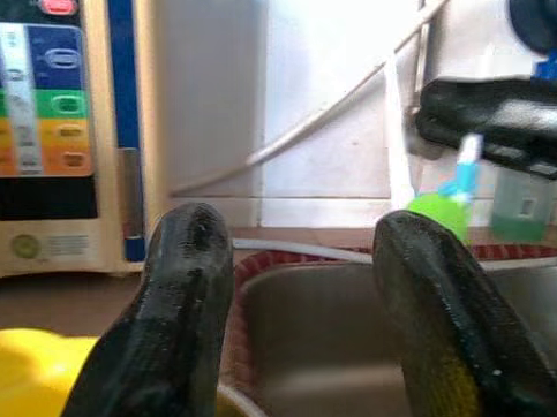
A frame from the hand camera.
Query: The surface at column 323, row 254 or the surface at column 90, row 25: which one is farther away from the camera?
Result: surface at column 323, row 254
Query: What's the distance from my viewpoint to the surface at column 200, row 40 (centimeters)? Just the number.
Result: 47.9
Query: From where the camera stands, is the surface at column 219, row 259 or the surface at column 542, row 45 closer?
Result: surface at column 219, row 259
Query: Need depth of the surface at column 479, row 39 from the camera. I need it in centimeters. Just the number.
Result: 53.0
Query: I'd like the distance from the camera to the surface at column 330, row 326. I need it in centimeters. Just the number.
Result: 47.8
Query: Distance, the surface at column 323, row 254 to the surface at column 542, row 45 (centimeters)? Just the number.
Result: 34.7
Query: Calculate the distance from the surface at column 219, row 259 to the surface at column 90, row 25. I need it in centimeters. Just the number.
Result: 27.9
